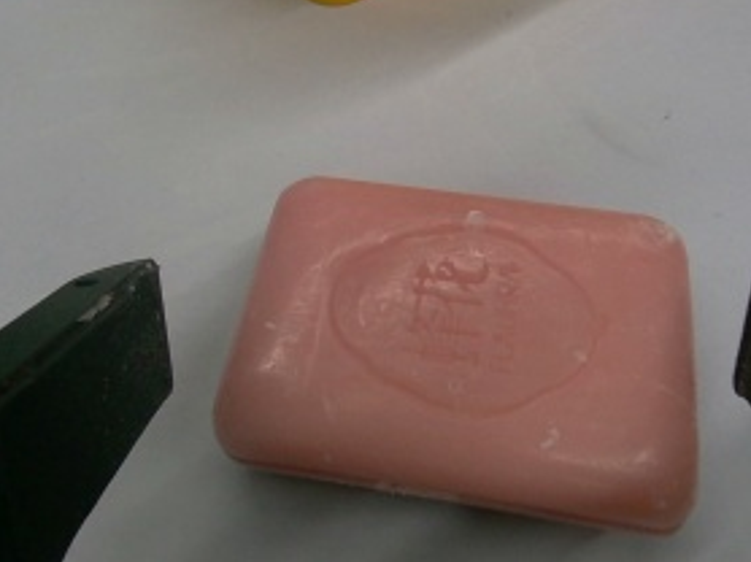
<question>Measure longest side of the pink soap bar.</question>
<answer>About 76 millimetres</answer>
